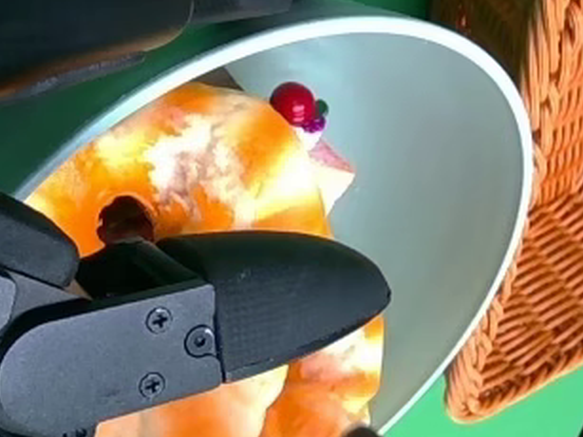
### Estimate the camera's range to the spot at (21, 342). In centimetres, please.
10.6 centimetres.

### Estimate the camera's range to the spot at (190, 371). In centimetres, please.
12.8 centimetres.

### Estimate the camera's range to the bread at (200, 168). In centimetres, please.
18.7 centimetres.

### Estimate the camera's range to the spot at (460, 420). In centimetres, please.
34.8 centimetres.

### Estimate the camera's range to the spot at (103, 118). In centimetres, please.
14.5 centimetres.

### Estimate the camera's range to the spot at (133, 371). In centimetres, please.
12.0 centimetres.

